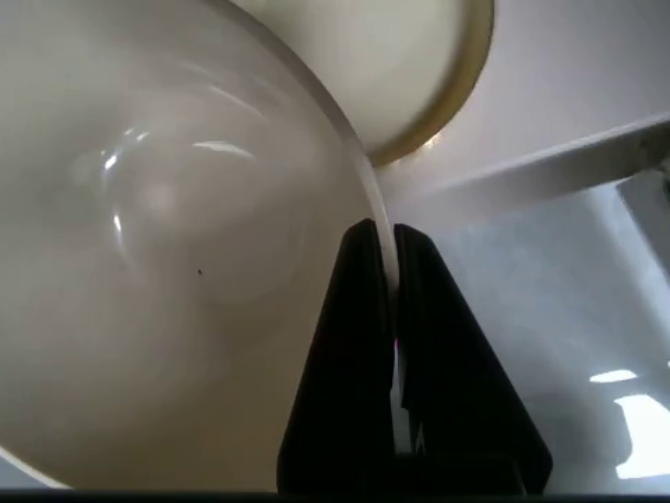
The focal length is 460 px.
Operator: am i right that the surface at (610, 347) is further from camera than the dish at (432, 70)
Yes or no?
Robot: Yes
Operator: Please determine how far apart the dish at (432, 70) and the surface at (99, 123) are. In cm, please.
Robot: 14.2 cm
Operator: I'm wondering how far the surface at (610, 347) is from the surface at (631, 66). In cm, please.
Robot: 46.3 cm
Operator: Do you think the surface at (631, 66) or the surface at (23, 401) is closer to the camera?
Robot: The surface at (23, 401)
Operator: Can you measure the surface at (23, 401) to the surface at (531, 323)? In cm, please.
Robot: 54.6 cm
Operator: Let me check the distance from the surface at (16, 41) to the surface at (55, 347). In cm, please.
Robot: 9.8 cm
